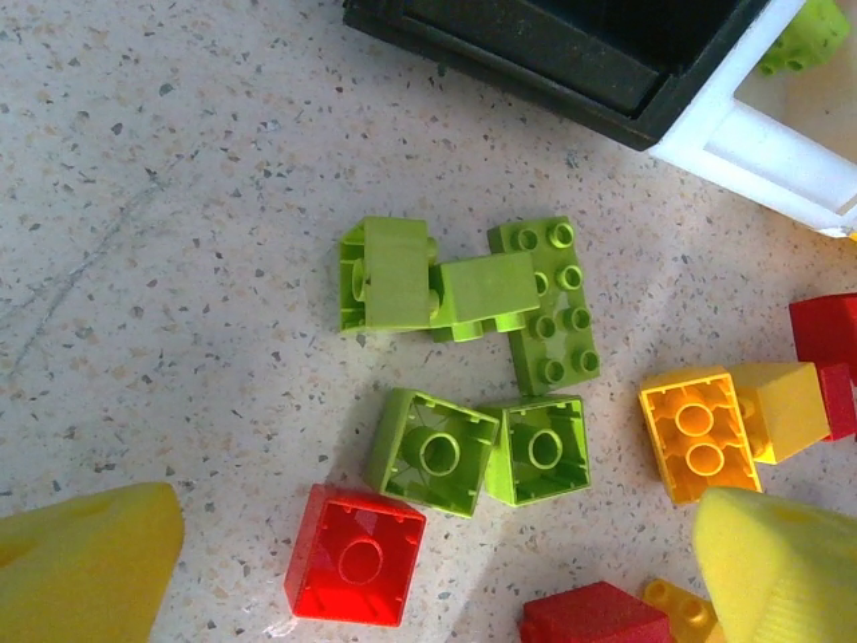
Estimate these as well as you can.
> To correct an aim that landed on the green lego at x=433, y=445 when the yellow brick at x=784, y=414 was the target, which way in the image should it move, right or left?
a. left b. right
b
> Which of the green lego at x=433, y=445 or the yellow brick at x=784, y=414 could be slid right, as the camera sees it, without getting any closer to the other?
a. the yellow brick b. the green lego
a
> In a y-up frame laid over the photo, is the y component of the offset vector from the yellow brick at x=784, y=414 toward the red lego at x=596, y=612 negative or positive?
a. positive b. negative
b
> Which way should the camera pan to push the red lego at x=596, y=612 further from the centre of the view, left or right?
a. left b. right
a
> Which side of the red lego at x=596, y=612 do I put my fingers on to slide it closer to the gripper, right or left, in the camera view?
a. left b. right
b
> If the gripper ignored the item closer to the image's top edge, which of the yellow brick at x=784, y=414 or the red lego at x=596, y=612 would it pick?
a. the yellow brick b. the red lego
b
